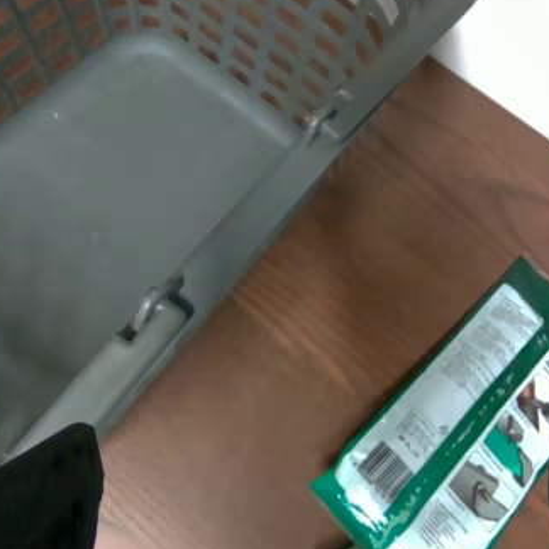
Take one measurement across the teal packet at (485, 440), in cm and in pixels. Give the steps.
Physical size ≈ 13.2 cm
Edges: (415, 377), (533, 484)
Size in pixels = sqrt((533 - 415)^2 + (484 - 377)^2) = 159 px
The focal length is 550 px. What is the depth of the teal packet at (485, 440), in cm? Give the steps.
Depth = focal length * physical size / size in pixels = 550 * 13.2 / 159 = 45.7 cm
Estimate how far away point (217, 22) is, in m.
0.465
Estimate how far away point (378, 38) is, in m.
0.371
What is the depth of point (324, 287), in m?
0.495
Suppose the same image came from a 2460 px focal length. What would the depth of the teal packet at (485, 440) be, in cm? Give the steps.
Depth = focal length * physical size / size in pixels = 2460 * 13.2 / 159 = 204.2 cm
